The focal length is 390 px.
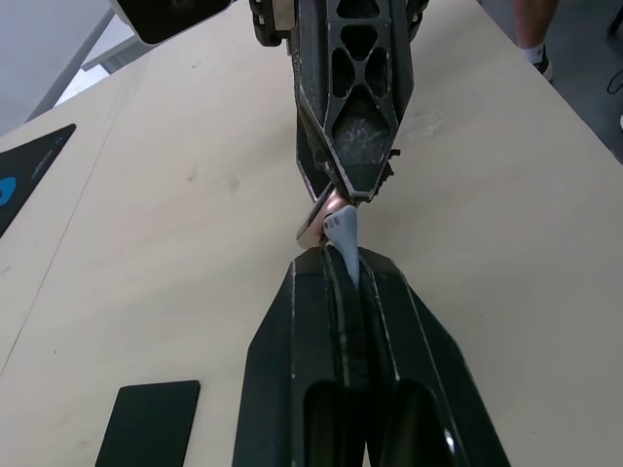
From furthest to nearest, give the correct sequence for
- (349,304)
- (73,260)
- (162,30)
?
(73,260)
(162,30)
(349,304)

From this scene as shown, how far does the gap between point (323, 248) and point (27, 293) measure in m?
0.364

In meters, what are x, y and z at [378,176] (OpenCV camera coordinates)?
(0.017, -0.014, 0.091)

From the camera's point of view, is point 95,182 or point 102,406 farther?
point 95,182

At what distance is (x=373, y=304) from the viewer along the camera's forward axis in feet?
0.220

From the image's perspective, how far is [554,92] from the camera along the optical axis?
0.208 m

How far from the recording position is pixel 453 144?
21.5cm

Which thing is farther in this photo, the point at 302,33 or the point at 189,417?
the point at 189,417

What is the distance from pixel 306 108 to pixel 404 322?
0.058 m

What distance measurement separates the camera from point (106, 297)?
28.0 centimetres

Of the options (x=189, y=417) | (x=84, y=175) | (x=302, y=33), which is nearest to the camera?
(x=302, y=33)

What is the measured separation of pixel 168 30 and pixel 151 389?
17.5cm

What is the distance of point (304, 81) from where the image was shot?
0.302 ft

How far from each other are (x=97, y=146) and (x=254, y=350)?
52.0 cm

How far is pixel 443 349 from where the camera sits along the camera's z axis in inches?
2.40

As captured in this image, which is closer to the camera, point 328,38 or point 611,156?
point 328,38

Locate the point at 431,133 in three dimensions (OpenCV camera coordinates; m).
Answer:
(0.075, -0.062, 0.228)

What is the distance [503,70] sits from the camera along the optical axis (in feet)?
0.772

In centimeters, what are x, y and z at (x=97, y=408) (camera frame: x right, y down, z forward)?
(-12.1, 10.0, 21.8)

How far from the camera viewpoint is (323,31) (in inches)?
3.62

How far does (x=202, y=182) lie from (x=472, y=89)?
212 mm

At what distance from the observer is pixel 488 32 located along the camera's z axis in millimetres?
264
